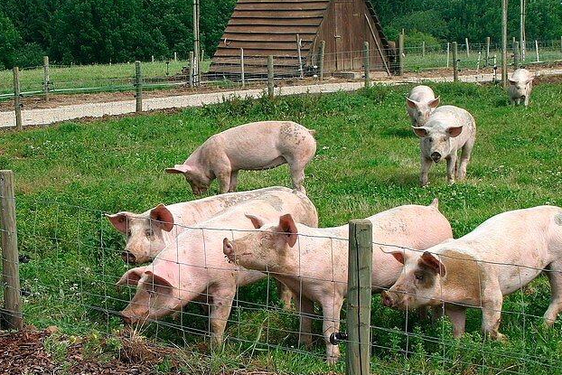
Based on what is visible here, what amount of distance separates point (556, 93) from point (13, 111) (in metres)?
14.3

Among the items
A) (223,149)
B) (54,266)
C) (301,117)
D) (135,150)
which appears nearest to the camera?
(54,266)

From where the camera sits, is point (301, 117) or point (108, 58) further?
point (108, 58)

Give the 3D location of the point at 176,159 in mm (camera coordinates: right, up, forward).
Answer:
(-1701, 457, 15269)

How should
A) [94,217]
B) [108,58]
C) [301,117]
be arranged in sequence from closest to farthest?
[94,217], [301,117], [108,58]

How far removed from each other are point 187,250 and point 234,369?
1639mm

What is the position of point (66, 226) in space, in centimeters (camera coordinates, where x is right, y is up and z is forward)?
(-235, -42, 1017)

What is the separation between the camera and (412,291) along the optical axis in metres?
6.81

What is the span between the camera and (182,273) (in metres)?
7.32

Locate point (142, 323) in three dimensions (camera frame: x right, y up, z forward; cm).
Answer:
(-108, -107, 726)

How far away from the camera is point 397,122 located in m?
19.4

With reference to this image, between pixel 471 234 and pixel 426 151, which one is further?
pixel 426 151

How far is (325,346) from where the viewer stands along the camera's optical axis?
23.3 ft

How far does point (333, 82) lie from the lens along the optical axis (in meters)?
32.8

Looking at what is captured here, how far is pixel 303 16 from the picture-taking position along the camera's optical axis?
35.7 m

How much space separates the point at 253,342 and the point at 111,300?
6.01ft

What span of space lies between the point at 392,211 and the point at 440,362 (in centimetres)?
197

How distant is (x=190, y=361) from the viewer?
6187 millimetres

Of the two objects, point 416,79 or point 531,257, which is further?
point 416,79

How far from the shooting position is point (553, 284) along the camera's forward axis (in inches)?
290

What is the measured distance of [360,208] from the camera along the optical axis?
1076 cm

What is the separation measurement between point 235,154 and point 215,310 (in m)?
5.49

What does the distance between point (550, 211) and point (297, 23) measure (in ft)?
93.6
